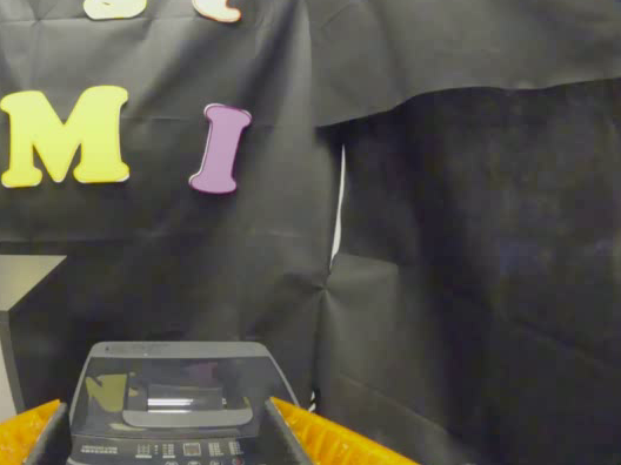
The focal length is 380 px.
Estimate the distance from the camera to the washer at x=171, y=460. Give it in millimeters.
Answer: ~405 mm
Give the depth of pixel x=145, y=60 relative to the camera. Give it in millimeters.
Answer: ~886 mm
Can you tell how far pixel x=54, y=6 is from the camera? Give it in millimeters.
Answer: ~728 mm
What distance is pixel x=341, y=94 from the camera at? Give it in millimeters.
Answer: ~949 mm
